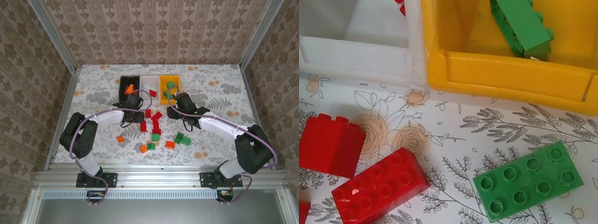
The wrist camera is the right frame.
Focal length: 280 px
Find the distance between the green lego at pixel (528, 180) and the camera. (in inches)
6.9
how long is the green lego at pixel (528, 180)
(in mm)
63
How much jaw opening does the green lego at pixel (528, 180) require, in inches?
1.2
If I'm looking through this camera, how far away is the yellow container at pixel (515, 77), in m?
0.176
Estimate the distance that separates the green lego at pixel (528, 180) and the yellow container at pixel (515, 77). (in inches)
2.6
